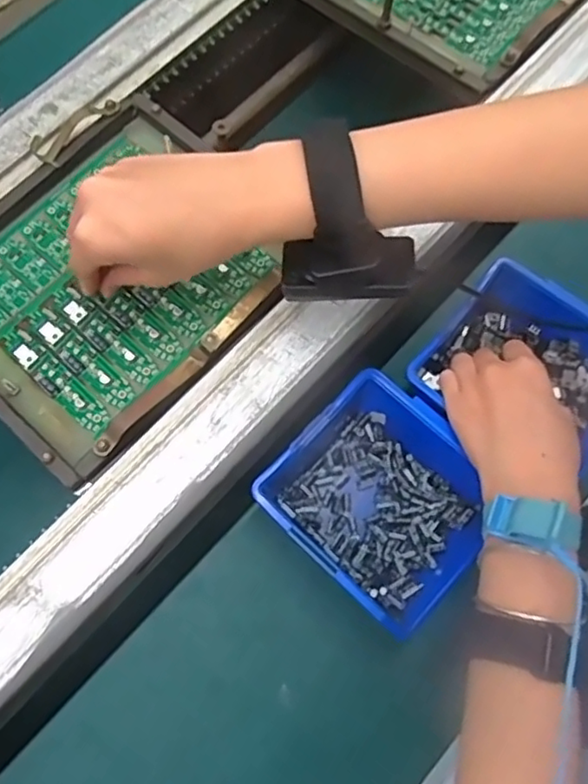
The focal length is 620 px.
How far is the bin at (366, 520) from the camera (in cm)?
42.3
